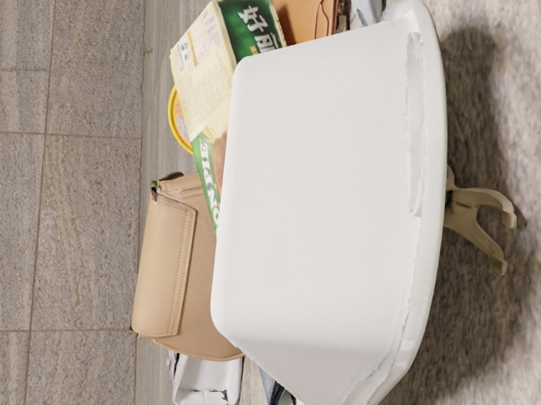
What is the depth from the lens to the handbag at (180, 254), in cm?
80.9
